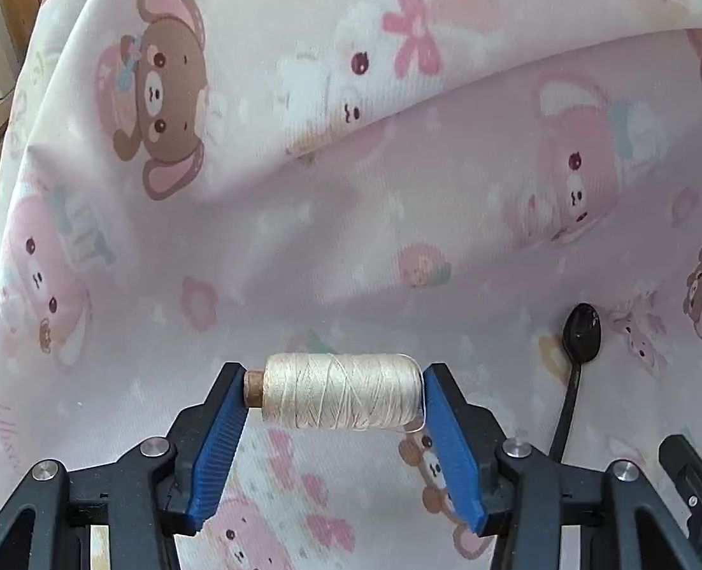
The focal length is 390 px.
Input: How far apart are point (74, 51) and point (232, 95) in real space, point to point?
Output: About 7.4cm
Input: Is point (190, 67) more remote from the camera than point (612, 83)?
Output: Yep
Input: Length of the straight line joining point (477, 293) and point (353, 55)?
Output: About 13.0cm
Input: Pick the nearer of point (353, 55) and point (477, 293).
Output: Point (353, 55)
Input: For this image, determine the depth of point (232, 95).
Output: About 13.6cm
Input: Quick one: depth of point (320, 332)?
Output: About 19.9cm
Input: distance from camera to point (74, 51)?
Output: About 10.8cm
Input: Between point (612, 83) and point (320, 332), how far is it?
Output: About 17.4cm
